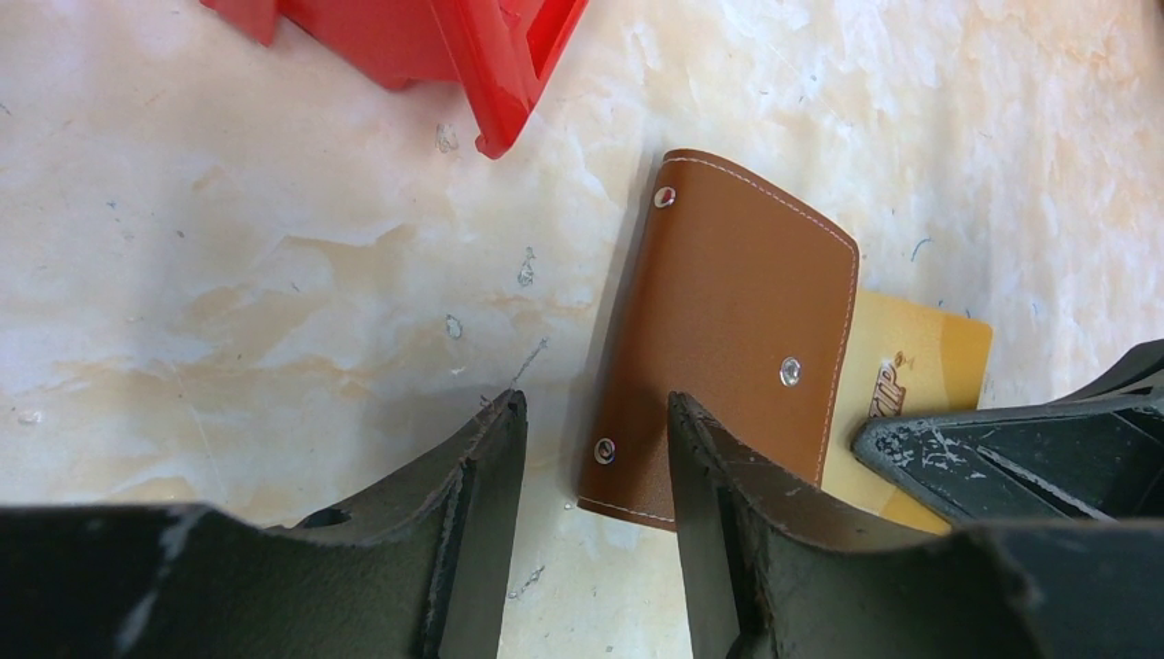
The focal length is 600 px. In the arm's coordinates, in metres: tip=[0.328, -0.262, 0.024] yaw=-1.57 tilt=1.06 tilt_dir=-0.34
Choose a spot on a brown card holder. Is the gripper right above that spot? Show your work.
Brown card holder: pixel (733, 332)
Going straight down, the gripper lands at: (564, 404)
Gap right in the picture ~ 0.043 m
Gap up in the picture ~ 0.020 m
Picture right, in the arm's axes = (cos(yaw), sin(yaw)) = (cos(-1.57), sin(-1.57)) = (0.001, -1.000)
Picture up, in the arm's axes = (-sin(yaw), cos(yaw)) = (1.000, 0.001)
Move = gap right * picture right + gap up * picture up = 0.043 * (0.001, -1.000) + 0.020 * (1.000, 0.001) = (0.020, -0.043) m
New position = tip + move = (0.328, -0.262) + (0.020, -0.043) = (0.348, -0.305) m
Distance to move = sqrt(0.020**2 + (-0.043)**2) = 0.047 m
Lined up (within 0.02 m)? 0.047 >= 0.02, so no
